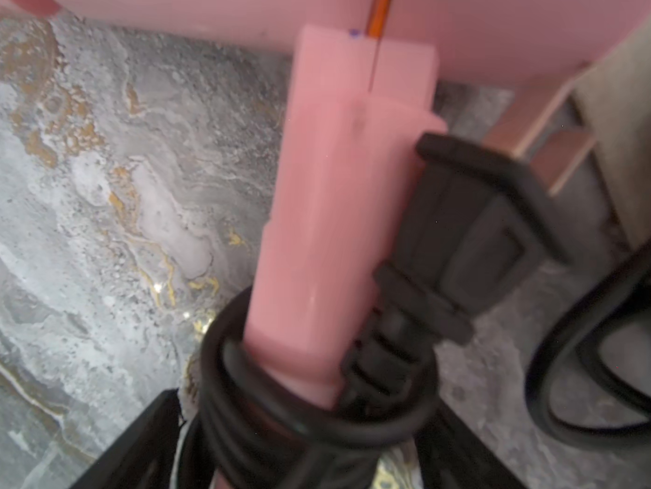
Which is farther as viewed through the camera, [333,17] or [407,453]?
[407,453]

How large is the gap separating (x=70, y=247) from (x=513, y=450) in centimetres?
15.4

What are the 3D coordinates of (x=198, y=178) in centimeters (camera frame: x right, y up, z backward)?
(-4.1, 2.0, -9.6)

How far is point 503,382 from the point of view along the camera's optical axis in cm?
10.5

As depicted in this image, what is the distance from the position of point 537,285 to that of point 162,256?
11.7 cm

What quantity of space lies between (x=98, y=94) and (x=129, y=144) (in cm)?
1.9

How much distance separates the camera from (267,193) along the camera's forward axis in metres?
0.097

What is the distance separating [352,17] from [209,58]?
0.060 metres

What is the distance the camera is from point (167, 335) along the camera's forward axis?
10.0 cm

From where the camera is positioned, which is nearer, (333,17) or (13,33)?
(333,17)

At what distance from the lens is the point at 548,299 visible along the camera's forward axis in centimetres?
10.4

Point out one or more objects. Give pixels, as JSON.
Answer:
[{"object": "plug", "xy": [468, 225]}, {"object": "black cord", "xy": [280, 414]}]

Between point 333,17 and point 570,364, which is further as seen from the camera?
point 570,364

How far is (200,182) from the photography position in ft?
0.315

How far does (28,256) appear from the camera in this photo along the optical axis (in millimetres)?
96

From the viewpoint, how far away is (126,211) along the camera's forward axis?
3.77 inches

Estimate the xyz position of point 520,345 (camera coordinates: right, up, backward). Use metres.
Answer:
(0.058, -0.028, -0.104)

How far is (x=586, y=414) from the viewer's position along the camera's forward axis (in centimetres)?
10.7
